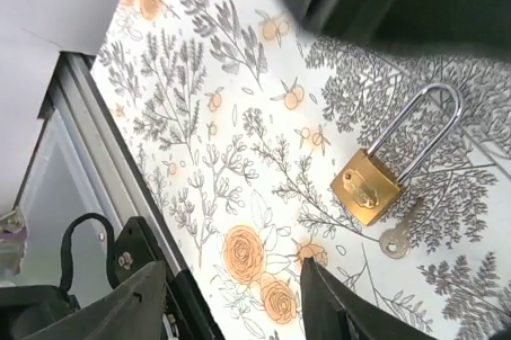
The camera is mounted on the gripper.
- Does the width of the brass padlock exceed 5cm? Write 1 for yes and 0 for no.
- 0
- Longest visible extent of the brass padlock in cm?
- It's 7.3cm long.
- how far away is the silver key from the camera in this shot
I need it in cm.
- Close to 22.0cm.
